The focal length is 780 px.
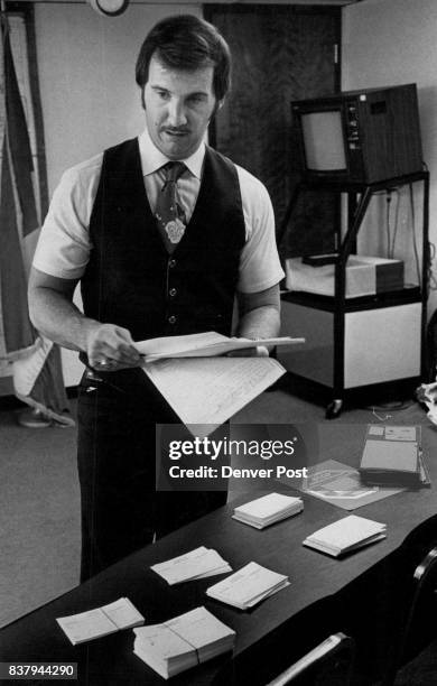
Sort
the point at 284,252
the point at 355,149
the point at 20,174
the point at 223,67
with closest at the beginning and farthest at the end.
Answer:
1. the point at 223,67
2. the point at 20,174
3. the point at 355,149
4. the point at 284,252

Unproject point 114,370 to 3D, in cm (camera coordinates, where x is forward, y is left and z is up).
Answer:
(137, 18, -5)

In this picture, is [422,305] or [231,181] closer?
[231,181]

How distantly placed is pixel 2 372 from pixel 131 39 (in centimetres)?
170

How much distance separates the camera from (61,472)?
9.61ft

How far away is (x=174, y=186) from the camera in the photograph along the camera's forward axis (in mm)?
1408

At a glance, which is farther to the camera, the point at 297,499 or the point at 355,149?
the point at 355,149

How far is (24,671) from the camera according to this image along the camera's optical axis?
37.1 inches

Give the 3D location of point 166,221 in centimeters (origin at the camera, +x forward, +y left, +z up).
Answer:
(137, 9, 21)

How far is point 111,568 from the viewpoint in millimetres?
1171

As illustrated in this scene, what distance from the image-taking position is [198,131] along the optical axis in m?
1.37

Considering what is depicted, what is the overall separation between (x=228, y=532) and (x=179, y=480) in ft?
0.67

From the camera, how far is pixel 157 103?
133 cm

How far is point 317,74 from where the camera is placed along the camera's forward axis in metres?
3.74

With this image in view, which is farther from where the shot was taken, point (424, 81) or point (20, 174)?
point (424, 81)

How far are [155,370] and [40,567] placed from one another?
135 centimetres

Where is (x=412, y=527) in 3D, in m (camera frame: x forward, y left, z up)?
(1.30, -0.32, -0.31)

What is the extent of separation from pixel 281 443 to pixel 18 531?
1081mm

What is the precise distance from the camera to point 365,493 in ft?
4.73

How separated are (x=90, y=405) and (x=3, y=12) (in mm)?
1272

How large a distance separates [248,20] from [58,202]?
219 centimetres

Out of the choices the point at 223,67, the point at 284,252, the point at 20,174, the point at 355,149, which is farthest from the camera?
the point at 284,252

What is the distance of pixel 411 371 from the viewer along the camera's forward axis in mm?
3707
